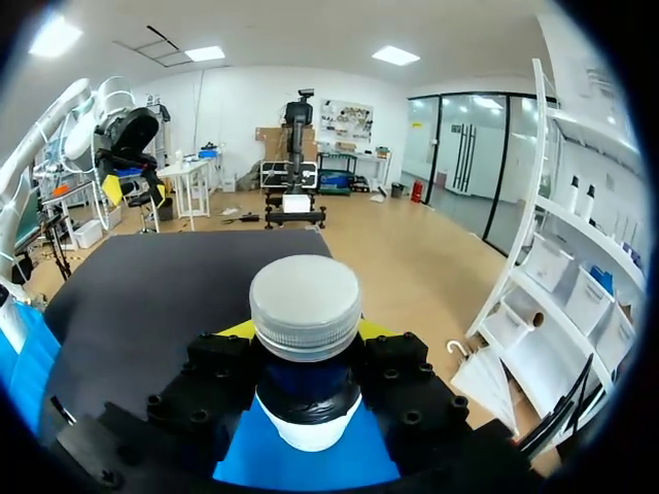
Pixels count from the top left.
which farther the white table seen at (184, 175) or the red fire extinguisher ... The red fire extinguisher
